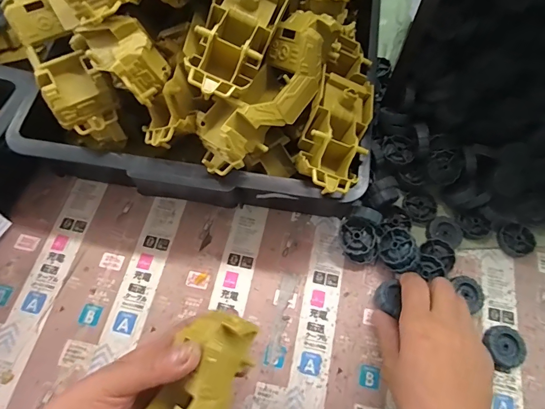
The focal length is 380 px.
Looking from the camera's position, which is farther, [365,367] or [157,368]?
[365,367]

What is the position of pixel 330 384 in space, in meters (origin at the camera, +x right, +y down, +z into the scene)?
(0.057, 0.174, 0.381)

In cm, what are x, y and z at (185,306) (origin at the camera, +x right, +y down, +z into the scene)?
(-8.9, 10.4, 40.7)

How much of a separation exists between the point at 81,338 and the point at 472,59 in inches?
20.03

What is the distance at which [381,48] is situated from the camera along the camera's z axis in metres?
0.518

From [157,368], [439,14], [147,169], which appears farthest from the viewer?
[439,14]

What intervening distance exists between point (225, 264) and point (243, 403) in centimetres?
13.4

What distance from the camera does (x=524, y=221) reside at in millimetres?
427

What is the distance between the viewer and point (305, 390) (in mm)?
379

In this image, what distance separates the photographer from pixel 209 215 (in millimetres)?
443

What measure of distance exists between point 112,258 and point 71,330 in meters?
0.077

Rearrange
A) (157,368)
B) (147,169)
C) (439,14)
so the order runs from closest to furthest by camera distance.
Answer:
(157,368)
(147,169)
(439,14)

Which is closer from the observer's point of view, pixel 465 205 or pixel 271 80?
pixel 271 80

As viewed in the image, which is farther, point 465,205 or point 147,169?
point 465,205

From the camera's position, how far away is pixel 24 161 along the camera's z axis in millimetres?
423

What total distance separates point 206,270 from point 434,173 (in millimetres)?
280

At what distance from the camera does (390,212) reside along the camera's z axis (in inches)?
17.04

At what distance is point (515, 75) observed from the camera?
0.399 metres

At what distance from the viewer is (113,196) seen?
44.8 centimetres

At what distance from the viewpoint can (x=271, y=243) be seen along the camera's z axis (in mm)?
430

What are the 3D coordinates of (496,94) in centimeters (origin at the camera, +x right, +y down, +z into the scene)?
(25.7, -12.7, 41.0)

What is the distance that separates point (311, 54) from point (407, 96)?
163 mm

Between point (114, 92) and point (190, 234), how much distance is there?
17.2cm
